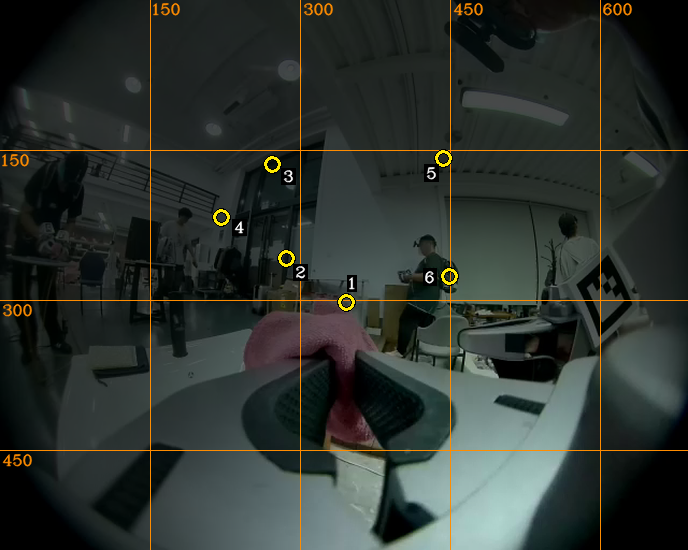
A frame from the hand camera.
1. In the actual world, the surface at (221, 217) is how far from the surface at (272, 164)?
2.41m
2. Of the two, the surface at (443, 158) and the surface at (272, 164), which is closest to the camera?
Pretty sure it's the surface at (443, 158).
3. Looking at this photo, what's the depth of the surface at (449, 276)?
About 1.83m.
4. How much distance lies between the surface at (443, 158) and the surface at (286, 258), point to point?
3.70m or so.
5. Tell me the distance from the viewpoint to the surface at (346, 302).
It's roughly 2.40m from the lens.
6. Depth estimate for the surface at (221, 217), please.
The camera is 4.54m from the surface at (221, 217).
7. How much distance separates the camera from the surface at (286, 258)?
It's about 3.74m away.
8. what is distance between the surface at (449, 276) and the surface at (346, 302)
approx 1.45m
